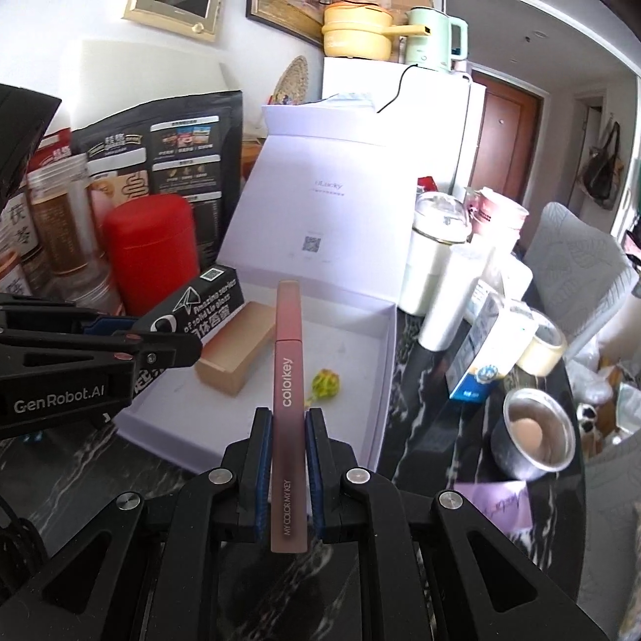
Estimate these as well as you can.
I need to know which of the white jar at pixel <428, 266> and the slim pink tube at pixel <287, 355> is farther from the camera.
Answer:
white jar
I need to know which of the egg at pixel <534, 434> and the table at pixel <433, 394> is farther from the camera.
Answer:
table
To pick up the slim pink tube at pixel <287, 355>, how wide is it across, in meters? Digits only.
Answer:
0.012
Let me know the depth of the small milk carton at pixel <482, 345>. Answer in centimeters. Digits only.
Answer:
24.5
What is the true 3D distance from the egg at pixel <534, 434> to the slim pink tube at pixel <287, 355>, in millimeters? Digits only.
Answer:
271
